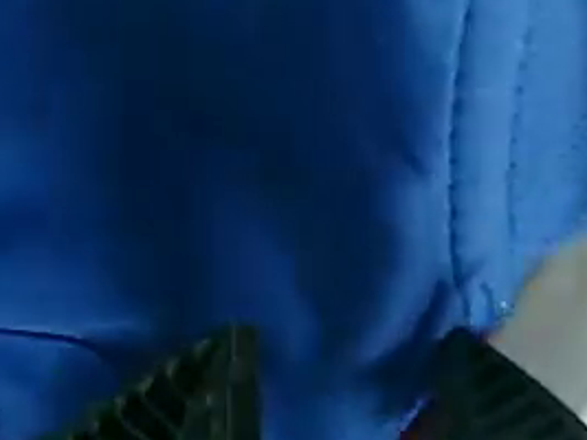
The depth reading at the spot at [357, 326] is 13.0 centimeters.
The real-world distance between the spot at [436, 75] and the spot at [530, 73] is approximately 1.2 centimeters.
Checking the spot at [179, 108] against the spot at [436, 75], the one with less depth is the spot at [436, 75].
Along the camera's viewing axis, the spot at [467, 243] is 12.5 centimeters out.
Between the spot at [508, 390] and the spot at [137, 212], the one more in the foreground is the spot at [508, 390].
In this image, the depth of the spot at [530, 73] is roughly 12.4 centimeters.
